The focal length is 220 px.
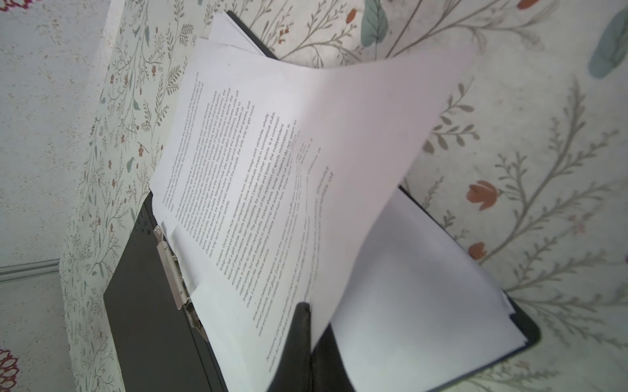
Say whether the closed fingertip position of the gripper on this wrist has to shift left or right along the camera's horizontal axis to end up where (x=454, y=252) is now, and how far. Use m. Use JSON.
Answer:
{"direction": "right", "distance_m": 0.069}

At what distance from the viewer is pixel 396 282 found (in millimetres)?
120

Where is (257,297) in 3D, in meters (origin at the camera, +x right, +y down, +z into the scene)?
(-0.044, 0.081, 0.177)

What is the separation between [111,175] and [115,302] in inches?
8.05

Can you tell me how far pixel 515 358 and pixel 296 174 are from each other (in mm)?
143

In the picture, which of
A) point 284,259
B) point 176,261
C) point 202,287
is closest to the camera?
point 284,259

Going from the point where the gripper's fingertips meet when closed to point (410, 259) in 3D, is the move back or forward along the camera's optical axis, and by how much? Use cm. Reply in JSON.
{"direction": "forward", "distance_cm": 2.2}

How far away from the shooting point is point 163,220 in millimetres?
264

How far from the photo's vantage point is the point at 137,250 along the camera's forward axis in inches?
12.46

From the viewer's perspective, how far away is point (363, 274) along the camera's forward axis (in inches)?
5.16

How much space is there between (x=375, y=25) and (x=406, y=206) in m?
0.102

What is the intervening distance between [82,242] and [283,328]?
0.611m

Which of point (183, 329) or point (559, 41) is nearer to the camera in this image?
point (559, 41)

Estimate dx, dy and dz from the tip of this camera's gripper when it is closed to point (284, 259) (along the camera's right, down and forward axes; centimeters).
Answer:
(-2.0, -0.2, 7.1)

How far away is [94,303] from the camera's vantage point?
1.458ft

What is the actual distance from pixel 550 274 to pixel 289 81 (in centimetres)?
17.5

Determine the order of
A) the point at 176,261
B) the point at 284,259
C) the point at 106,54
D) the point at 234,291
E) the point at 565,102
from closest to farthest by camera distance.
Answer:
the point at 565,102 < the point at 284,259 < the point at 234,291 < the point at 176,261 < the point at 106,54

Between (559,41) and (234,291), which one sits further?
(234,291)

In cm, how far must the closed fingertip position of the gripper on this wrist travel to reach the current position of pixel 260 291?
9.4

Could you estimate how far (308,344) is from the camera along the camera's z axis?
0.227 feet

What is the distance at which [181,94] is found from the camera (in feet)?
0.834

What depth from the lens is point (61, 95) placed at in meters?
0.446

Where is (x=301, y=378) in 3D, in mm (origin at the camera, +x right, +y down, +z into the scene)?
(-3, 46, 58)

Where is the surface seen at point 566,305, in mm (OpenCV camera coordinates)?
(100, 42, 86)

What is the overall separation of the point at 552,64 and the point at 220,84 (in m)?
0.228

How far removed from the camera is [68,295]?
0.574 metres
